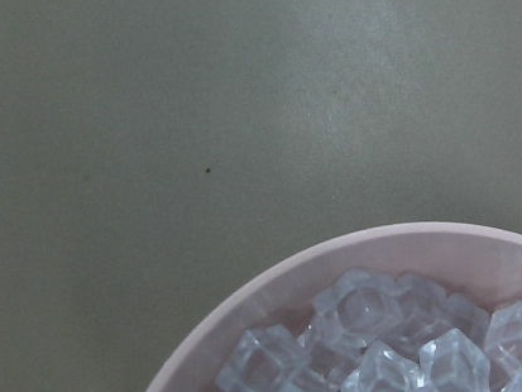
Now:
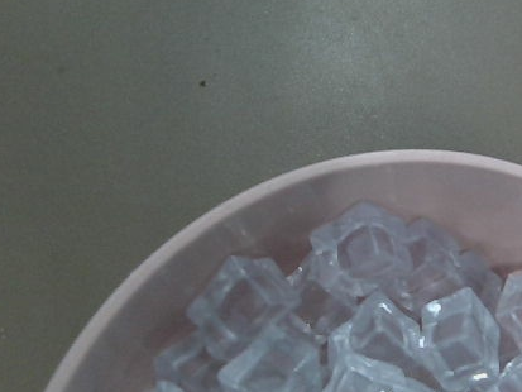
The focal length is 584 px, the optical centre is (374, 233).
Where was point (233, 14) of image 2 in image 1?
[227, 105]
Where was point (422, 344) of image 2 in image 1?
[421, 383]
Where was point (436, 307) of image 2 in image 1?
[432, 347]
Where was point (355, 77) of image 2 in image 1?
[342, 144]
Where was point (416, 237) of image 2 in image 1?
[404, 289]
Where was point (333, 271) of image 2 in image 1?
[335, 329]
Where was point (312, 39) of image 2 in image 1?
[299, 116]
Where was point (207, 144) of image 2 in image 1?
[219, 223]
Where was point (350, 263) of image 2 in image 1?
[349, 321]
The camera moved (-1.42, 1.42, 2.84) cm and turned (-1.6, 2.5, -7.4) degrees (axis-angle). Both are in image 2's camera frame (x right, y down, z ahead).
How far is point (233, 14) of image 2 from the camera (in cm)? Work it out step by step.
Same point in image 1: (227, 105)
Lens distortion: small
Corrected for the turn = (227, 105) rotated by (1.6, -2.5, 7.4) degrees = (218, 66)
Disparity in y = 66 - 14 = 52 px
Pixels from centre = 66 - 233 = -167 px
Depth = (focal length * move down - pixels from centre * move ahead) / disparity = (584 * 1.42 - (-167) * 2.84) / 52 = (829.28 - (-474.28)) / 52 = 1303.56 / 52 = 25.1 cm
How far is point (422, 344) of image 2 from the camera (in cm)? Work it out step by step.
Same point in image 1: (421, 383)
Lens distortion: small
Corrected for the turn = (421, 383) rotated by (1.6, -2.5, 7.4) degrees = (377, 369)
Disparity in x = 377 - 422 = -45 px
Pixels from centre = 377 - 374 = 3 px
Depth = (focal length * move right - pixels from centre * move ahead) / disparity = (584 * (-1.42) - 3 * 2.84) / (-45) = (-829.28 - 8.52) / (-45) = -837.8 / (-45) = 18.6 cm
